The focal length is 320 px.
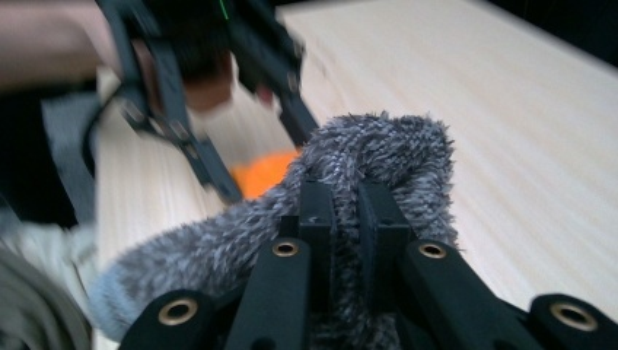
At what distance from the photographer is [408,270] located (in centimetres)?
6.5

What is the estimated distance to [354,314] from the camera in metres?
0.081

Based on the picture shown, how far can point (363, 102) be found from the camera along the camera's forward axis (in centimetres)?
35.8

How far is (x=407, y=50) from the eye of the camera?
0.439 m

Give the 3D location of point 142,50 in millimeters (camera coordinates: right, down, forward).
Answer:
(-86, -64, 163)

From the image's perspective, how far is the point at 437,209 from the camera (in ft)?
0.316

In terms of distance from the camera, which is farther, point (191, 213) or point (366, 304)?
point (191, 213)

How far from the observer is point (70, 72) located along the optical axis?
0.272m

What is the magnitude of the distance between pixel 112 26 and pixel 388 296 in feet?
0.566

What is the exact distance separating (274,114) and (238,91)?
0.063m

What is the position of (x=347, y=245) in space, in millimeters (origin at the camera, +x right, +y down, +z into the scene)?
(11, 20, 88)

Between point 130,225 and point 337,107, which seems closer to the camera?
point 130,225

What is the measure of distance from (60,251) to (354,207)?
0.361 m

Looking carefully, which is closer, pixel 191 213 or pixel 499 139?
pixel 191 213

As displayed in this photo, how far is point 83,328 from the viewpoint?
283 mm

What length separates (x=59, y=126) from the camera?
1369 mm

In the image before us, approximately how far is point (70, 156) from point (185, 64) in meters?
1.374
